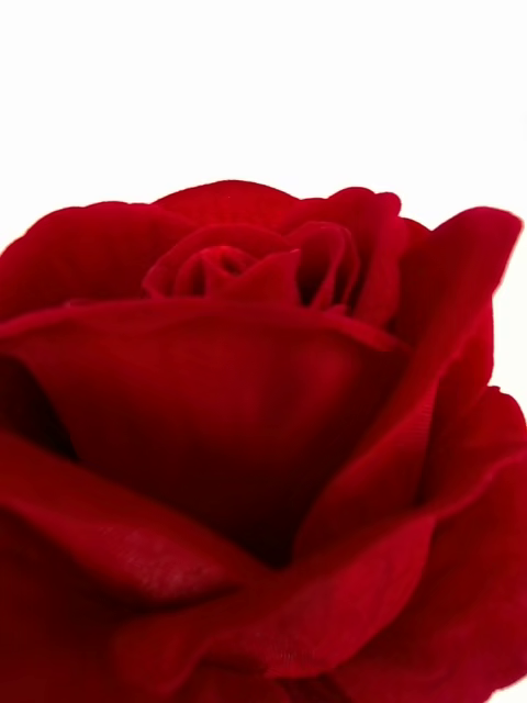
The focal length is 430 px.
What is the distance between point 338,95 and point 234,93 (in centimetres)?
3.5

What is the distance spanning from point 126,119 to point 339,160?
72 mm

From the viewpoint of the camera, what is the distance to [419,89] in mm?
146

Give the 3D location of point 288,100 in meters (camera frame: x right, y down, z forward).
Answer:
(0.010, -0.084, 0.143)

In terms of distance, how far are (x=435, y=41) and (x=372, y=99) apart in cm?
2.9

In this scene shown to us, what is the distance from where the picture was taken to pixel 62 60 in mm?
135

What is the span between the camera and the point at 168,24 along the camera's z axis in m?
0.136

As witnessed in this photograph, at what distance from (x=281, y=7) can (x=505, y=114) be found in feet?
0.278

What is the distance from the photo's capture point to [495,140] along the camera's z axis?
0.150m

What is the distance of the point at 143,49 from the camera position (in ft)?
0.449

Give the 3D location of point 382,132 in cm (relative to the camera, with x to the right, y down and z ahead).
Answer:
(4.3, -7.6, 14.7)

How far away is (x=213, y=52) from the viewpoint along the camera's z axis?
13.9 centimetres

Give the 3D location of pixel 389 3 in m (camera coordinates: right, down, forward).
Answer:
(0.044, -0.116, 0.142)

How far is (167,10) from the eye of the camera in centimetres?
13.6

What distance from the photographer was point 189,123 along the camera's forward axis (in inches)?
5.55

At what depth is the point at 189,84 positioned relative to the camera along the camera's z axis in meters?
0.139

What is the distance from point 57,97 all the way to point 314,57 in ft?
0.277
